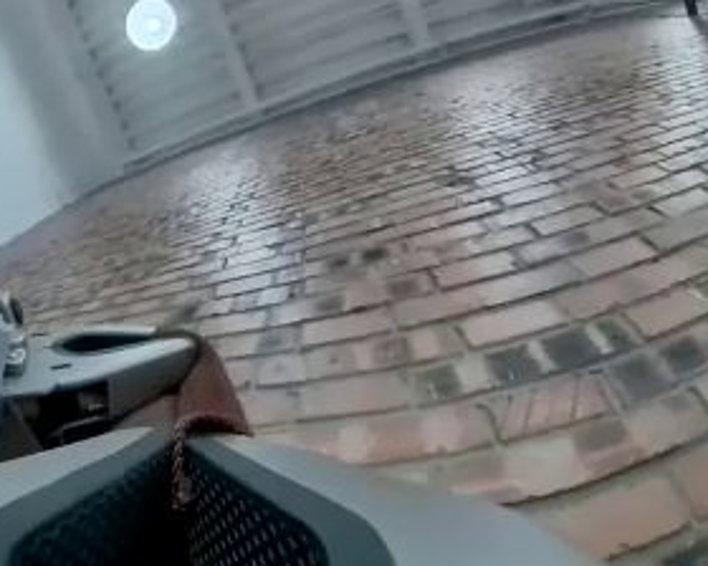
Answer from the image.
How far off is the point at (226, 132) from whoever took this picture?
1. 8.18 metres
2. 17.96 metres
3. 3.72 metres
3. 3.72 metres
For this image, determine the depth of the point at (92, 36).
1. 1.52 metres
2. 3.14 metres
2. 3.14 metres
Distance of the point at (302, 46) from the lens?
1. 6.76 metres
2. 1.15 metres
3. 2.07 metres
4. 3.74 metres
4. 3.74 metres
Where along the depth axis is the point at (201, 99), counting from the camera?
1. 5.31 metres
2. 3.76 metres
2. 3.76 metres
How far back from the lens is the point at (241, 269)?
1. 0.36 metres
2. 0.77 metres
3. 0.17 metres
2. 0.77 metres
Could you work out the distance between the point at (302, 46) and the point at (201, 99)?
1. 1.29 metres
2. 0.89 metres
1. 1.29 metres
